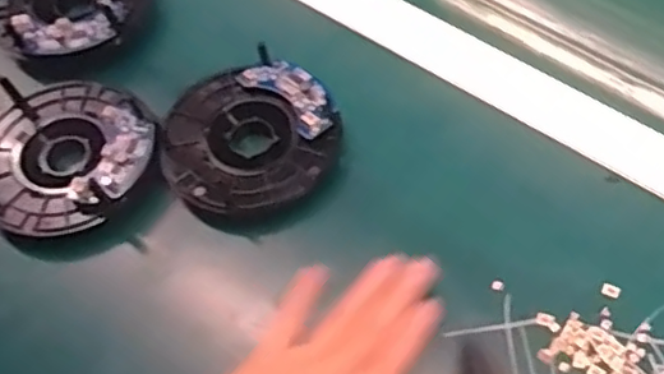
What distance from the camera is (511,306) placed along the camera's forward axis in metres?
0.391

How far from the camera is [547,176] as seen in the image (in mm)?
434

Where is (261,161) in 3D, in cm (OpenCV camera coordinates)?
(-3.9, -1.4, 44.3)

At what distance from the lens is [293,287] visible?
40.4 centimetres

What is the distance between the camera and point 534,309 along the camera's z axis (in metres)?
0.389

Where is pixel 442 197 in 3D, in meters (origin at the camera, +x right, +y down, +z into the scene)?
(0.065, 0.006, 0.440)

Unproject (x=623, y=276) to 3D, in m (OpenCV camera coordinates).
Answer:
(0.160, 0.049, 0.394)

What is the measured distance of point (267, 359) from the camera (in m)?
0.376

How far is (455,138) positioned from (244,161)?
12.6cm

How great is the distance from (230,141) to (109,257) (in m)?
0.097

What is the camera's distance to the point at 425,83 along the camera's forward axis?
0.483m

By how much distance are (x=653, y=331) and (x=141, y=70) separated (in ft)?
1.162

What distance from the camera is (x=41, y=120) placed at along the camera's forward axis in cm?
48.0

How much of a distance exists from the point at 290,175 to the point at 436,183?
8.5 centimetres

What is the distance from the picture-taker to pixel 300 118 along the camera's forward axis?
44.5cm

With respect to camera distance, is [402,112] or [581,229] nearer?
[581,229]

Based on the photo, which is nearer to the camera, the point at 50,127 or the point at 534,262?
the point at 534,262

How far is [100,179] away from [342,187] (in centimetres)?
13.1

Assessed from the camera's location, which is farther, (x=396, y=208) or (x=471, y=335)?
(x=396, y=208)

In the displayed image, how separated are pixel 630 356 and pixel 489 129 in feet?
0.533

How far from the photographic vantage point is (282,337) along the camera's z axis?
387 mm
